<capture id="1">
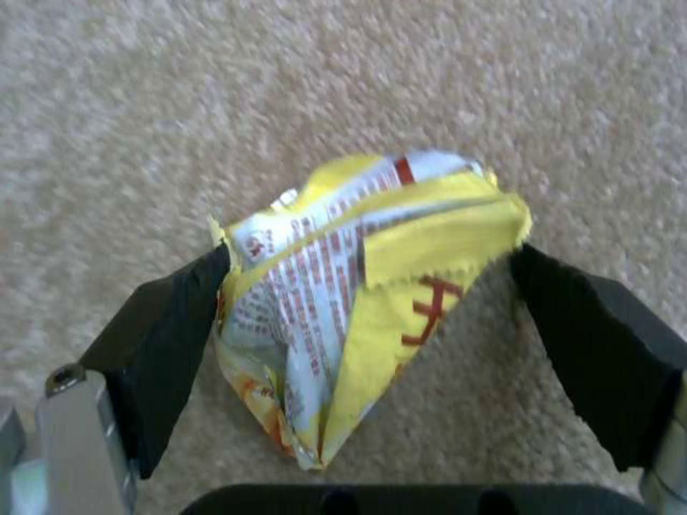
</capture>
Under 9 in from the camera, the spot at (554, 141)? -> yes
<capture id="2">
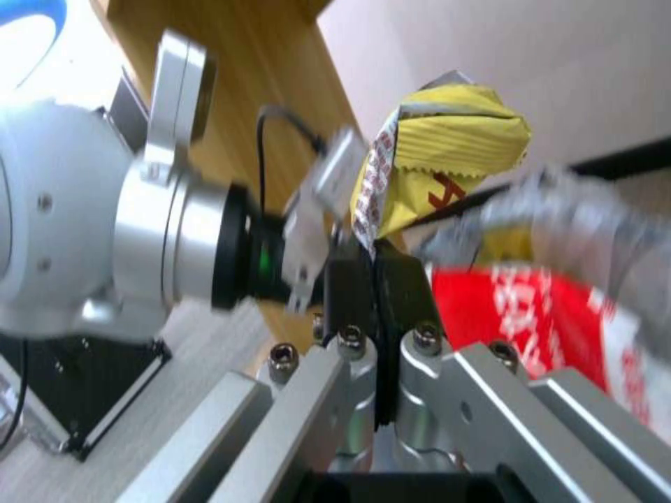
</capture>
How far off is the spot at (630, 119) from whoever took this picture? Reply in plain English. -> Looks like 27.7 in.
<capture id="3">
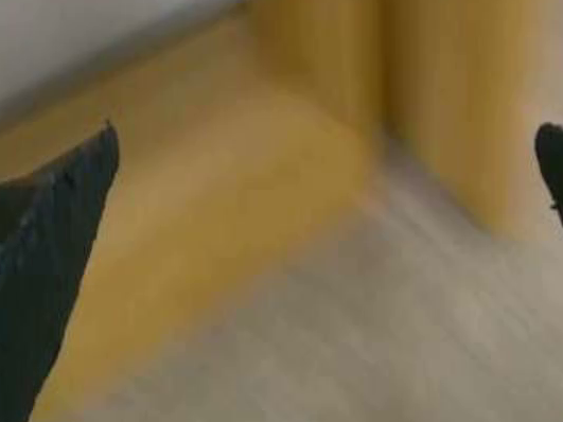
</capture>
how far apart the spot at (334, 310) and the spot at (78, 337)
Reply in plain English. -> It's about 11.9 in.
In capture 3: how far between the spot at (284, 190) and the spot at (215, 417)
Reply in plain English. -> Just about 8.7 in.
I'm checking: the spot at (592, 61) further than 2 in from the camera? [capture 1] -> yes
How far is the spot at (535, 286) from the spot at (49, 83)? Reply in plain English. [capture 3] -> That's roughly 33.9 in.
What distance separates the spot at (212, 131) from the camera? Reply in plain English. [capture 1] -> Roughly 5.7 in from the viewpoint.
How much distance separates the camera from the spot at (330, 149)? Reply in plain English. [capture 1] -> About 5.4 in from the camera.
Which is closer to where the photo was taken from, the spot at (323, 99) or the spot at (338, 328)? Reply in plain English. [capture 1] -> Going with the spot at (338, 328).
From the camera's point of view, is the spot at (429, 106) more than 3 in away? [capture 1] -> yes
